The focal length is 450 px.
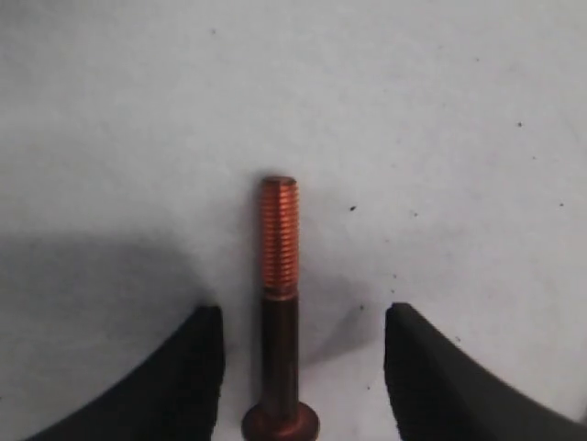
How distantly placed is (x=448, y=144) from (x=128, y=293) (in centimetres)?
9.0

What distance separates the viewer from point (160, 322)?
0.118 meters

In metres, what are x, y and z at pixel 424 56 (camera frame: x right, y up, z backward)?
(0.031, 0.035, -0.109)

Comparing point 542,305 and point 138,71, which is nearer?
point 138,71

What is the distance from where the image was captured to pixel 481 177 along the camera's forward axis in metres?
0.121

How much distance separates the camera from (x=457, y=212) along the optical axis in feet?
0.404

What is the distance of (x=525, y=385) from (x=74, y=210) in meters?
0.142

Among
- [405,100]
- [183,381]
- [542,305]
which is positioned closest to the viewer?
[183,381]

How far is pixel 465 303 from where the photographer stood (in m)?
0.132

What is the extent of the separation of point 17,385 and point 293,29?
0.112m

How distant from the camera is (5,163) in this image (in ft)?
0.331

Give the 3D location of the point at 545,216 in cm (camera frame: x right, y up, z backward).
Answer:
(7.0, -0.4, -12.8)

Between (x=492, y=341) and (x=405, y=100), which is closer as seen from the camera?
(x=405, y=100)

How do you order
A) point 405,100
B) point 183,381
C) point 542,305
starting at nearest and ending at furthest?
1. point 183,381
2. point 405,100
3. point 542,305

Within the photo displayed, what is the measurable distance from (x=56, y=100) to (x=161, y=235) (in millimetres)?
38

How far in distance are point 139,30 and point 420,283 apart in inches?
3.77

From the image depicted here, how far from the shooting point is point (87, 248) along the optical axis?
0.109m

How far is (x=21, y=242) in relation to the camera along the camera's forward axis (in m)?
0.106

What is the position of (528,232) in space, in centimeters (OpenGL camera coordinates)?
(6.6, -0.9, -12.9)

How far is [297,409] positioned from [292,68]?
3.40 inches

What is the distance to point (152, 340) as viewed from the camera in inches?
4.68

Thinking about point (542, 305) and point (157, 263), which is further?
point (542, 305)

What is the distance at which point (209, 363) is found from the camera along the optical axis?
0.109 metres
